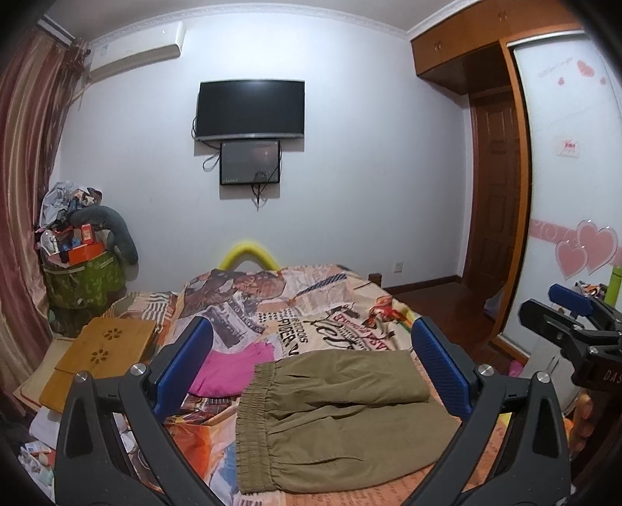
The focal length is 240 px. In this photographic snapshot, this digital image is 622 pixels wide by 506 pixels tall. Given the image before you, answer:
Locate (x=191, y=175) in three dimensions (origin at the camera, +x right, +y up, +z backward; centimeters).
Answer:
(-80.6, 50.1, -140.2)

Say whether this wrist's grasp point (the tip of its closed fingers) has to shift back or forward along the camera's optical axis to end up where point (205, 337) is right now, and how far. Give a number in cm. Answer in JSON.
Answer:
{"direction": "back", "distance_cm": 2.8}

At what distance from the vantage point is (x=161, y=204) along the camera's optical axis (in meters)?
1.387

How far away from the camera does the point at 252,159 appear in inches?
55.70

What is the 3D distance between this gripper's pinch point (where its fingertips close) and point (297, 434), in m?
0.279

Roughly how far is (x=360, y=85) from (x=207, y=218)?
1515mm

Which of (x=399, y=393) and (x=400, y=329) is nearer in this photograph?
(x=399, y=393)

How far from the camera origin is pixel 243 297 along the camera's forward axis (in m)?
0.820

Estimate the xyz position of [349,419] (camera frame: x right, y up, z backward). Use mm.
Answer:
(64, -285, -327)

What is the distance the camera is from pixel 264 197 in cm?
157.4

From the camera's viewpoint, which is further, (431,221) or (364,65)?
(431,221)

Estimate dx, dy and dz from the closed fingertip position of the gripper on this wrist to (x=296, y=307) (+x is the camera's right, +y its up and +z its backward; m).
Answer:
(-0.054, -0.164, -0.690)

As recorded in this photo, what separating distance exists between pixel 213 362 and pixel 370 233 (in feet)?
5.132

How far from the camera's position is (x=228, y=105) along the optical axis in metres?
1.269

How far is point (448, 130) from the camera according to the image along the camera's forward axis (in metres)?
1.804

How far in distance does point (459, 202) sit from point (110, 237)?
2973mm

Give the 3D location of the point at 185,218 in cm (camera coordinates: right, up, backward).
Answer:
(-86.1, 22.1, -146.0)

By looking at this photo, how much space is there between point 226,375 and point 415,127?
2129 mm

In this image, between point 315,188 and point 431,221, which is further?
point 431,221

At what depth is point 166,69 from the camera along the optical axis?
110.7 centimetres

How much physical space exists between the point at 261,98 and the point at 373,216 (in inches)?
47.36

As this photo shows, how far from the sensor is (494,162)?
1.597 m

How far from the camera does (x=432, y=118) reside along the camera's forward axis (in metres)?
1.732

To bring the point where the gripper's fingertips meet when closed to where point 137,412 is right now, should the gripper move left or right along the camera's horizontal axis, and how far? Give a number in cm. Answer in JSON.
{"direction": "left", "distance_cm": 5.2}

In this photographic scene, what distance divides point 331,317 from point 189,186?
127.7 cm

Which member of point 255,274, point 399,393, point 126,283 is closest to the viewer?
point 399,393

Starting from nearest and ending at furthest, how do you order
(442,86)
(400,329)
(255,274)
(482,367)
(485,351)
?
(482,367)
(400,329)
(255,274)
(485,351)
(442,86)
